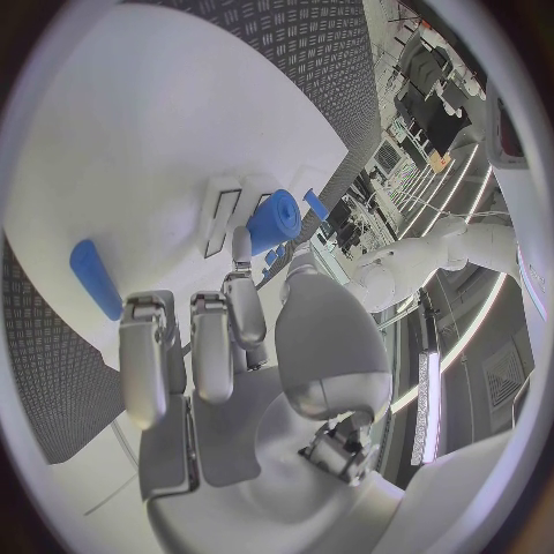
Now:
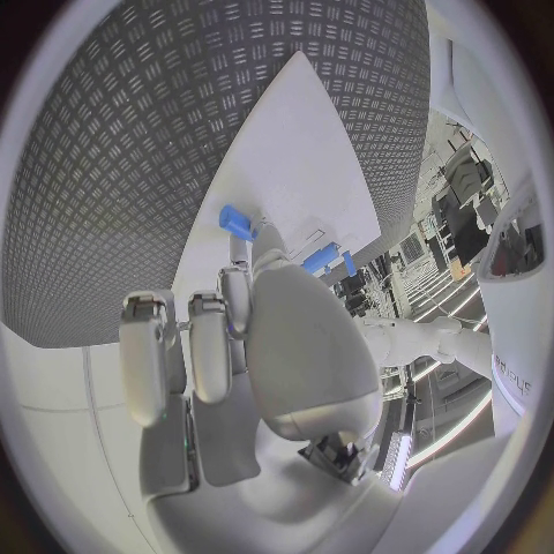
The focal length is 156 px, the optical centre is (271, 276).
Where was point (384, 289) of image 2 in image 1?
[371, 209]
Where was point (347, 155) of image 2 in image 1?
[185, 34]
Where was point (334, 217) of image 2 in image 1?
[253, 158]
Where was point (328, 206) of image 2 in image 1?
[224, 146]
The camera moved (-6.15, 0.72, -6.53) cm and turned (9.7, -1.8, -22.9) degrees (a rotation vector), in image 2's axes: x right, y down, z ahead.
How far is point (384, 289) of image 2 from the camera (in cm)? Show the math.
In image 1: (371, 209)
Lens distortion: too large to triangulate
Estimated depth: about 70.1 cm
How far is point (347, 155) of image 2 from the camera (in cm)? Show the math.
In image 1: (185, 34)
Lens distortion: too large to triangulate
Estimated depth: about 10.0 cm
